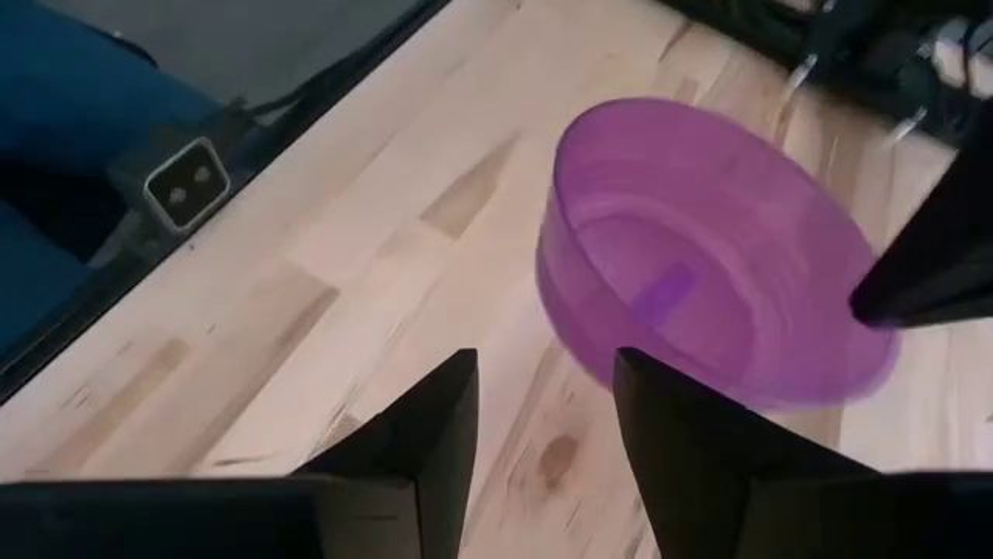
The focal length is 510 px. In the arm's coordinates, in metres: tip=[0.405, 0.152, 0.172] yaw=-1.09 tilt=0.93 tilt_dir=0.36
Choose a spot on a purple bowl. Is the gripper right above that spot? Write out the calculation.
Purple bowl: pixel (705, 256)
Where the gripper would land: (471, 500)
Error right in the picture ≈ 0.077 m
Error up in the picture ≈ 0.074 m
Picture right, in the arm's axes = (cos(yaw), sin(yaw)) = (cos(-1.09), sin(-1.09)) = (0.462, -0.887)
Picture up, in the arm's axes = (-sin(yaw), cos(yaw)) = (0.887, 0.462)
Move = error right · picture right + error up · picture up = 0.077 · (0.462, -0.887) + 0.074 · (0.887, 0.462) = (0.101, -0.034) m
New position = tip + move = (0.405, 0.152) + (0.101, -0.034) = (0.506, 0.118) m
Length of the move = √(0.101² + (-0.034)²) = 0.107 m
Lined up (within 0.02 m)? 0.107 ≥ 0.02, so no
